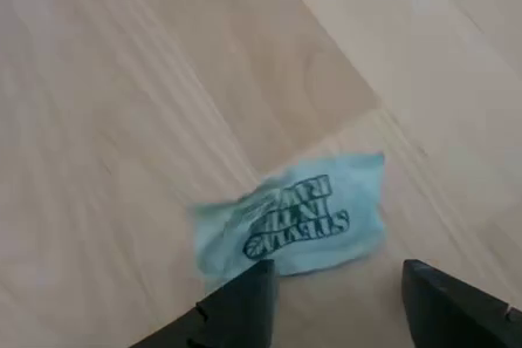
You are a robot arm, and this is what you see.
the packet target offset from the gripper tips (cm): left: 1.3, up: 1.3, forward: 1.2
